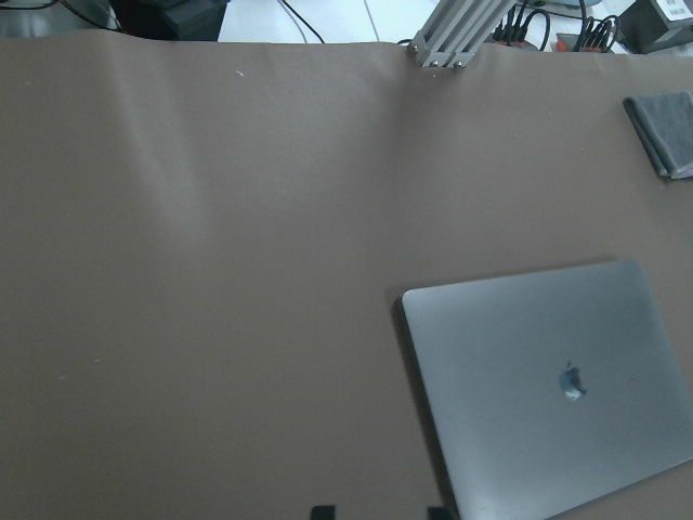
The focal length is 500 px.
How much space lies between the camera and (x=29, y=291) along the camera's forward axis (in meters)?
0.354

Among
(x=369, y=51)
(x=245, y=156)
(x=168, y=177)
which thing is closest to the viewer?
(x=168, y=177)

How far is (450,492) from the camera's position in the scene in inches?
16.35

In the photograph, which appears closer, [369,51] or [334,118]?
[334,118]

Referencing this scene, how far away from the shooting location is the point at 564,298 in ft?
1.681

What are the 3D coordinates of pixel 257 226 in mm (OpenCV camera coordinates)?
(-77, -31, 429)

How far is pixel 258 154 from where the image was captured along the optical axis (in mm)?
452

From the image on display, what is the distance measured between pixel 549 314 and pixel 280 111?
0.327 meters

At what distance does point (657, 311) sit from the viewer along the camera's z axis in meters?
0.554

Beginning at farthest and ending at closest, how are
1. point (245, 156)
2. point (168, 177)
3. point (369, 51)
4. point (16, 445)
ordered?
1. point (369, 51)
2. point (245, 156)
3. point (168, 177)
4. point (16, 445)

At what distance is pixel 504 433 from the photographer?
43.9 centimetres

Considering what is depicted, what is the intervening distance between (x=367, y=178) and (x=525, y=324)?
207 millimetres

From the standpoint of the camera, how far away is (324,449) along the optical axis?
0.391 meters

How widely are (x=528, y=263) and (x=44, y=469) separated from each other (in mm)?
451

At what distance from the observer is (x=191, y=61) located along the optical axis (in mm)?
457

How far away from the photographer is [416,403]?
1.408ft

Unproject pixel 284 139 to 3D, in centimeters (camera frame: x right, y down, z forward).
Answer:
(-5.8, -11.5, 46.6)

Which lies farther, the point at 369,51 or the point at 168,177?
the point at 369,51

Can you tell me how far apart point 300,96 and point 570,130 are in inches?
13.38

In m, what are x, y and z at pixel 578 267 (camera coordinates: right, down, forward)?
(0.245, 0.004, 0.532)

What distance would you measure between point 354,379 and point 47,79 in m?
0.349

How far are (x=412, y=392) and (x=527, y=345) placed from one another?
0.422 ft

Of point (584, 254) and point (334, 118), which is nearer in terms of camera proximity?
point (334, 118)
